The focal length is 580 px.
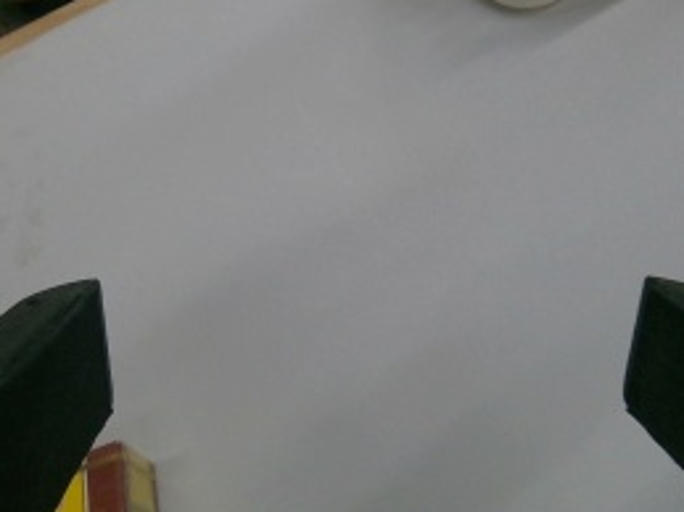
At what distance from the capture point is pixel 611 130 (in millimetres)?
230

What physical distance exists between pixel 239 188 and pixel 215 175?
1.5 cm

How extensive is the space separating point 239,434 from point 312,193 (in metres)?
0.102

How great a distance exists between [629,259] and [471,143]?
76 mm

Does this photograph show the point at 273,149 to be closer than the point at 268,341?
No

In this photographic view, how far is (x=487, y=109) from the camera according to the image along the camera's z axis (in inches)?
9.78

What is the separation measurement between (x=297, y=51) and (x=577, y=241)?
17.2cm

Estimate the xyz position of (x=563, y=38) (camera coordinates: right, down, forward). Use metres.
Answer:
(0.099, -0.098, 0.266)

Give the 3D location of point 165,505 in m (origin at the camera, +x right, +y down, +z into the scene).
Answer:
(-0.055, 0.078, 0.173)

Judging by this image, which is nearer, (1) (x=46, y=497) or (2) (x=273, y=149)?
(1) (x=46, y=497)

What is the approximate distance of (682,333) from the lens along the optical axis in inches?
3.31

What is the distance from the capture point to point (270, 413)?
185 millimetres

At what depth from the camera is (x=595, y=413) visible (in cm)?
17.0

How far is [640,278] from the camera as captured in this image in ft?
0.630

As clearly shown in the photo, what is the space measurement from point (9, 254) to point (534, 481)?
230 mm

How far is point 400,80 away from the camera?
0.270m

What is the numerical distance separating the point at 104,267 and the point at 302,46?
153mm

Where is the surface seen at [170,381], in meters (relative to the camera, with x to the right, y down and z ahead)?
(-0.061, 0.044, 0.198)

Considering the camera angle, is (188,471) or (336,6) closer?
(188,471)

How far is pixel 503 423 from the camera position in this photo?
0.172m

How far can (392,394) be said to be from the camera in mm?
183

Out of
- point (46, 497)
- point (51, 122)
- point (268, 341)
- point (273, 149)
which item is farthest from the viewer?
point (51, 122)

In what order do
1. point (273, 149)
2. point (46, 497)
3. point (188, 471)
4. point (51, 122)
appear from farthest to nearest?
point (51, 122) > point (273, 149) > point (188, 471) > point (46, 497)
